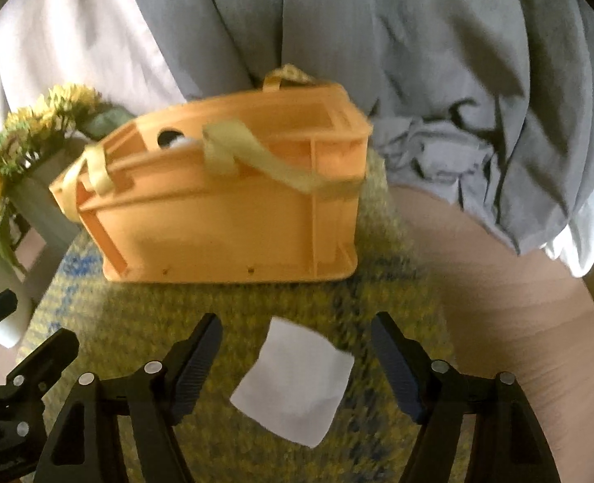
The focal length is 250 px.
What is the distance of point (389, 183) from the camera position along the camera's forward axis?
1.201 ft

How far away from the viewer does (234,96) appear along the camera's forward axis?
0.273 m

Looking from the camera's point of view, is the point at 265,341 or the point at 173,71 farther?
the point at 173,71

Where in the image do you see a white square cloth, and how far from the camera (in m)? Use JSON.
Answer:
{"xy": [296, 379], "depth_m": 0.158}

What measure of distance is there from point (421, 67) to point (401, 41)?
1.85 inches

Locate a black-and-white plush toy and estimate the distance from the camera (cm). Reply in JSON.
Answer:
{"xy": [172, 139], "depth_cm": 22.9}

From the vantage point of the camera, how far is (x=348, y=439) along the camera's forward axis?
0.132 metres

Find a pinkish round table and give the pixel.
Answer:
[518,314]

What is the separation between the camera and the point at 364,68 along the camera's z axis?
0.861ft

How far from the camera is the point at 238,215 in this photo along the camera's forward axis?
0.190 metres

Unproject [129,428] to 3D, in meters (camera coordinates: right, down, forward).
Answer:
(-0.137, 0.151, 0.129)

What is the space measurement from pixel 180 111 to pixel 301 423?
1.178 feet

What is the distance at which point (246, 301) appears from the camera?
0.223 m

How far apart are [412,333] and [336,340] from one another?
0.065 m

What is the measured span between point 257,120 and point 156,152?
17.7cm

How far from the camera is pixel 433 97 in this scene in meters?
0.286

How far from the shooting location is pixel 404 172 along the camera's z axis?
1.184ft

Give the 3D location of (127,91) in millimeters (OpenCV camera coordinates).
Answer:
(-276, -246, 291)

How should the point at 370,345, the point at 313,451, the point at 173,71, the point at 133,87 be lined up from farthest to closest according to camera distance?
the point at 173,71
the point at 133,87
the point at 370,345
the point at 313,451

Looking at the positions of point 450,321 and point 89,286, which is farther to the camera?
point 89,286

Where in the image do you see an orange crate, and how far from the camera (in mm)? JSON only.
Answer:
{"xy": [218, 231], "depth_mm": 203}
